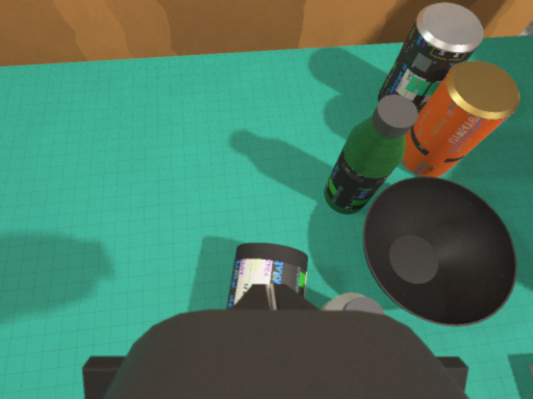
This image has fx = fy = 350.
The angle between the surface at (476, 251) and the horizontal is 49°.
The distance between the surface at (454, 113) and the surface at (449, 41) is 8 cm.
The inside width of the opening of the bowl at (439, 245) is 14 cm.
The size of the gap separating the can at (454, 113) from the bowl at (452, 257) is 3 cm.
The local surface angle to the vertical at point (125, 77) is 90°.
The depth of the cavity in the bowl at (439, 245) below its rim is 5 cm.
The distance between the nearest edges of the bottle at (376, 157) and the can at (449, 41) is 10 cm.
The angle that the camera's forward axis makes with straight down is 23°.
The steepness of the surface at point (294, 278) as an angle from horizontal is 38°.
